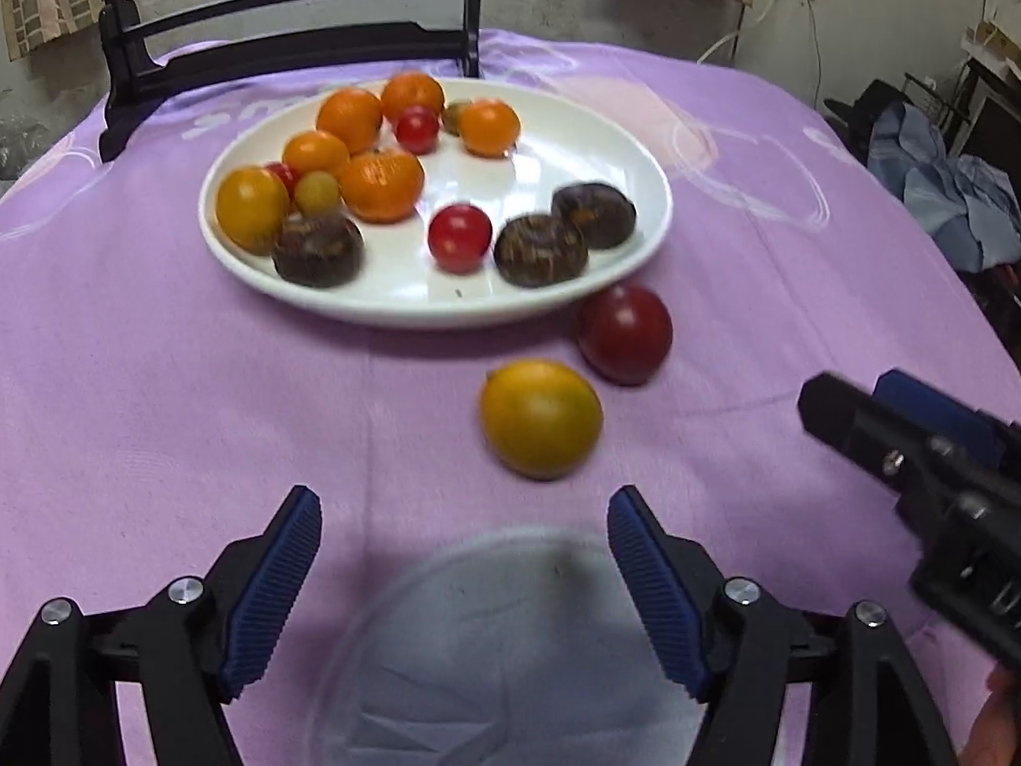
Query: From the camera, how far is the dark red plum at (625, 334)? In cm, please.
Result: Somewhere near 17.3 cm.
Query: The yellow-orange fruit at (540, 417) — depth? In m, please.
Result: It's roughly 0.147 m from the lens.
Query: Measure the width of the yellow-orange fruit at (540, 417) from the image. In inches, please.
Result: Probably around 1.6 in.
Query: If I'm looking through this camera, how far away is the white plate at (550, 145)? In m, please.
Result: It's 0.300 m away.
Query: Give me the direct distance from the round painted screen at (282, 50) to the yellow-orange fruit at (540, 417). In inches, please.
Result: It's about 16.3 in.
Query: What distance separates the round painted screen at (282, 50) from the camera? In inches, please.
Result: Its depth is about 13.8 in.
